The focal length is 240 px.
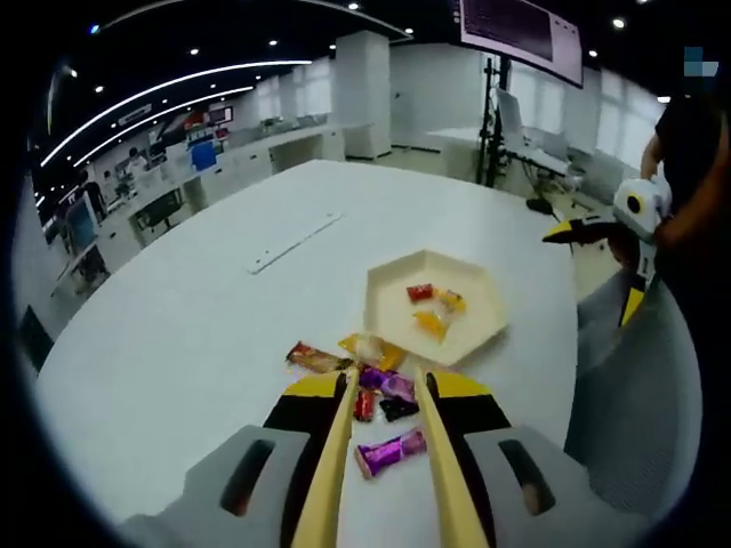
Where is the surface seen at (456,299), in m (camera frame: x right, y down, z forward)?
(0.106, 0.042, 0.338)

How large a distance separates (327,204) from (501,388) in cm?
62.6

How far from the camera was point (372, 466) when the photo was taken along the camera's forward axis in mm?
178

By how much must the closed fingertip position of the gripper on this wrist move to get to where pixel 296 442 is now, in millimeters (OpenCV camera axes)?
(-23, 1, -69)

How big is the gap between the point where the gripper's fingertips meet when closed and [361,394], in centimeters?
15.2

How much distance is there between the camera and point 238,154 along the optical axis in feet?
6.37

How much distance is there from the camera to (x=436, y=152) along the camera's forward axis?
446.6 cm

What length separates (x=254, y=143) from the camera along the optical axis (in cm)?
265.9

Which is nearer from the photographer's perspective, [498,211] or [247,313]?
[247,313]

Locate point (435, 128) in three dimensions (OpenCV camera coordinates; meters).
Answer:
(1.049, -2.828, 4.131)

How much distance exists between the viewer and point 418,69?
11.535 feet

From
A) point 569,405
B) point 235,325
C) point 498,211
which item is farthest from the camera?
point 498,211

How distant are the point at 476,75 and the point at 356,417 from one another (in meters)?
5.05

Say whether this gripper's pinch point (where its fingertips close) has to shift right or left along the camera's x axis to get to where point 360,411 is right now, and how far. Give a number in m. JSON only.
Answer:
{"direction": "left", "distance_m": 0.022}

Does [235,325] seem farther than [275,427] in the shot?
Yes

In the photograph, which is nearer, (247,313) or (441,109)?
(247,313)

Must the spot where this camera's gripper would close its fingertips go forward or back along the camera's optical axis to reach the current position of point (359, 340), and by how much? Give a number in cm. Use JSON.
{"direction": "forward", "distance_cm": 16.4}

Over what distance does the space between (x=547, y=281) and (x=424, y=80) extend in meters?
5.00

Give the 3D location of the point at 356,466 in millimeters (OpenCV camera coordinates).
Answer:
(-27, 203, 188)

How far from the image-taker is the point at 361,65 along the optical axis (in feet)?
10.29

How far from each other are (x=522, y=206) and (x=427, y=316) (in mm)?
601

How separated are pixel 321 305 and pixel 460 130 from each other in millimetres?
2945

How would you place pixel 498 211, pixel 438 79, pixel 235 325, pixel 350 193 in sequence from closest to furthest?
pixel 235 325 → pixel 498 211 → pixel 350 193 → pixel 438 79

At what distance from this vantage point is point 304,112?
446.7 cm

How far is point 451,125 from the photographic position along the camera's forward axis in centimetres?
393.4

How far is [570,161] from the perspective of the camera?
288.3 cm

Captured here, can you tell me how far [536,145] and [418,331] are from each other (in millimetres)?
2708
